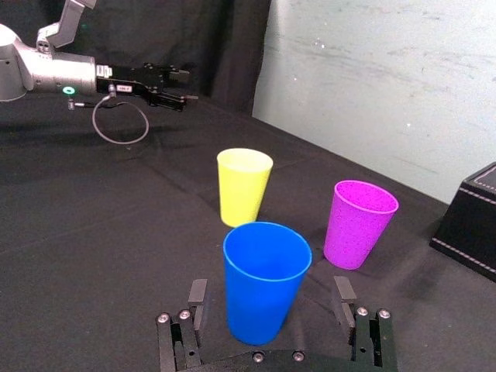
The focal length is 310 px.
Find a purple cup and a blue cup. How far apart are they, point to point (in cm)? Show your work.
Purple cup: pixel (362, 209), depth ≈ 28.2 cm
Blue cup: pixel (267, 257), depth ≈ 25.9 cm
Offset in the image plane ≈ 9.7 cm
Depth offset = 28.2 − 25.9 = 2.3 cm
Straight-line distance = √(offset in the image plane² + depth offset²) = √(9.7² + 2.3²) = 10.0 cm
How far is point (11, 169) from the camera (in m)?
0.43
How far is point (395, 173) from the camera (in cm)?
81.0
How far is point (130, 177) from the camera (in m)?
0.44
